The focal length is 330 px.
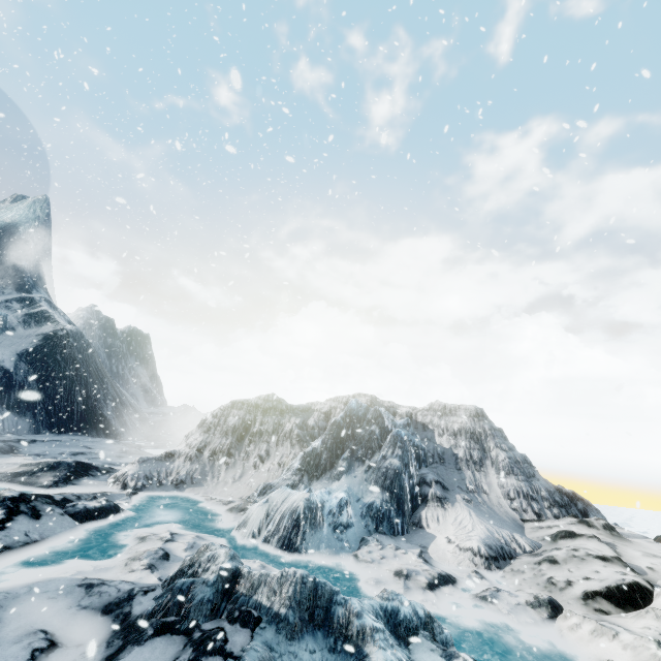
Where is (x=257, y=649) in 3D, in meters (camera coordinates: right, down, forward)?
(-1.06, 4.64, 4.81)

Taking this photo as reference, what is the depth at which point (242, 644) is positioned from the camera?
4910 mm

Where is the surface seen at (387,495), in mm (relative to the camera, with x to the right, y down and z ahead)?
(2335, 6709, 13461)

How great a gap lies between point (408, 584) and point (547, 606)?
10.6ft

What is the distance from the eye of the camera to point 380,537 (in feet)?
38.0

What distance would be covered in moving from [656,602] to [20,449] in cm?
2947

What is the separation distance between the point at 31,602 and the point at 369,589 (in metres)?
7.08

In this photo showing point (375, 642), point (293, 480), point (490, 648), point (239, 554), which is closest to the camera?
point (375, 642)

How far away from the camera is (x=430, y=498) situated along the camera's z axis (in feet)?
45.2

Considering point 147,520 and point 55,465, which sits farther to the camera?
point 55,465

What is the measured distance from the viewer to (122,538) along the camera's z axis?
32.2ft

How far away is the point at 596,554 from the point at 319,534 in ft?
26.4

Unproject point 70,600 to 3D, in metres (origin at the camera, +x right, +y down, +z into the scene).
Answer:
(-5.00, 5.19, 6.36)

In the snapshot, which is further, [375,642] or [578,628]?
[578,628]

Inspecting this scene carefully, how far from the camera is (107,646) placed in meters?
5.26

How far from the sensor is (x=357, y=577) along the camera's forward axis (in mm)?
8977

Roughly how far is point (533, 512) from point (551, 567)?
507cm

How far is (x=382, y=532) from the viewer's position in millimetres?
11883

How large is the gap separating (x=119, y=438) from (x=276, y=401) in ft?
69.5

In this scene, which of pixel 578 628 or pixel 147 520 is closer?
pixel 578 628

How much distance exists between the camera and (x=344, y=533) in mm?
11125

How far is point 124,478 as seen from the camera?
594 inches

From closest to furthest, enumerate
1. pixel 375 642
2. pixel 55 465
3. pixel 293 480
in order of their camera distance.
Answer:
pixel 375 642, pixel 293 480, pixel 55 465
